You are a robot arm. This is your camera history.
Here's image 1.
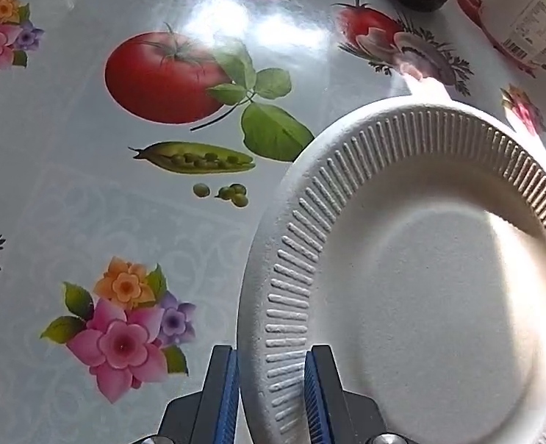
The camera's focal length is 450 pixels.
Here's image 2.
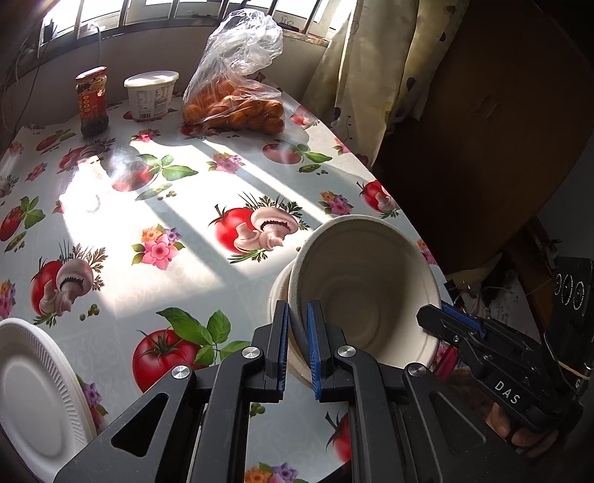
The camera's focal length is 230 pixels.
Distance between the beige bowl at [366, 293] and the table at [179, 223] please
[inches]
8 in
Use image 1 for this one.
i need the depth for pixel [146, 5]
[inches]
10 in
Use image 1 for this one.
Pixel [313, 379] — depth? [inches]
4 in
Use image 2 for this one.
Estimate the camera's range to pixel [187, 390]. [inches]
2 in
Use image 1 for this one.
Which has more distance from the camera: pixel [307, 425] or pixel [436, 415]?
Pixel [436, 415]
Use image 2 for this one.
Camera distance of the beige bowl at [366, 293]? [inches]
7 in
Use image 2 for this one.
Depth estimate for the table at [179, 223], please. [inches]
9 in
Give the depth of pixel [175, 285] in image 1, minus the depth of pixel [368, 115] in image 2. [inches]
-13 in
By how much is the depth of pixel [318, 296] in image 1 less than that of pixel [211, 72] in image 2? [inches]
7 in
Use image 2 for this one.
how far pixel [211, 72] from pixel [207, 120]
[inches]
4 in
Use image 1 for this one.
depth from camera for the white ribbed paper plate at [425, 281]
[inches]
6 in
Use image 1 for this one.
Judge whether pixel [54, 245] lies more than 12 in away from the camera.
No
